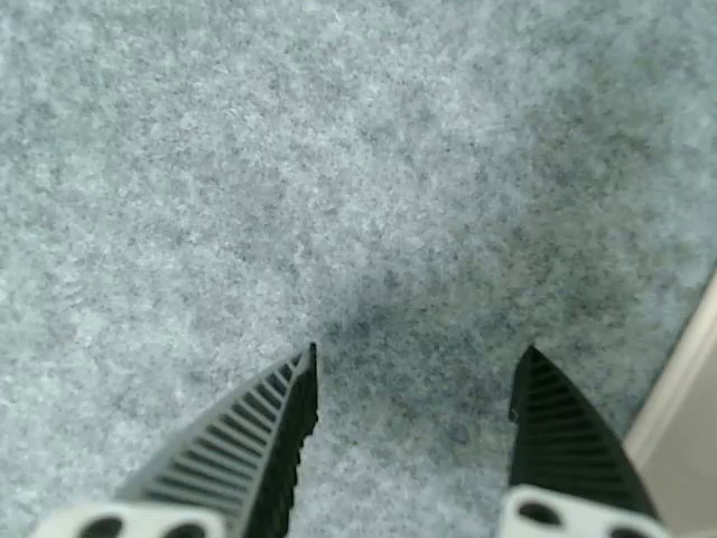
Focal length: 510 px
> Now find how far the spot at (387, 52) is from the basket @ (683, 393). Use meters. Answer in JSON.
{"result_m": 0.122}
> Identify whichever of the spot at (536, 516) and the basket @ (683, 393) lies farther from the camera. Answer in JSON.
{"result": "basket @ (683, 393)"}
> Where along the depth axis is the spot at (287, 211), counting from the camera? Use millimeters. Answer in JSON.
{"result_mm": 137}
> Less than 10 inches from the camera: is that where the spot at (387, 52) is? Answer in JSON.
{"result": true}
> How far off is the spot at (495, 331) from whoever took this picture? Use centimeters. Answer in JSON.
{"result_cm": 14.3}
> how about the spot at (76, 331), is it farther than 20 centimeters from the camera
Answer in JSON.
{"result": false}
